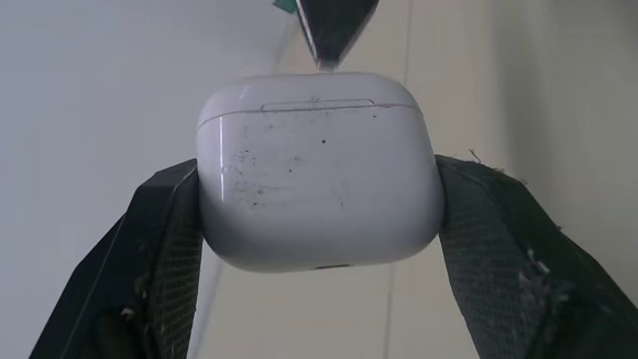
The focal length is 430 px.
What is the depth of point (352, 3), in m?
0.132
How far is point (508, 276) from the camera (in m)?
0.066
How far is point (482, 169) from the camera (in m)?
0.082
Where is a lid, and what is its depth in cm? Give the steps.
Position in the image: (321, 90)
Edges: (207, 103), (402, 87)
Apparent size = sqrt((402 - 207)^2 + (103 - 87)^2) = 196 px
Actual size ≈ 4.4 cm
Depth = focal length * actual size / apparent size = 430 * 4.4 / 196 = 9.7 cm
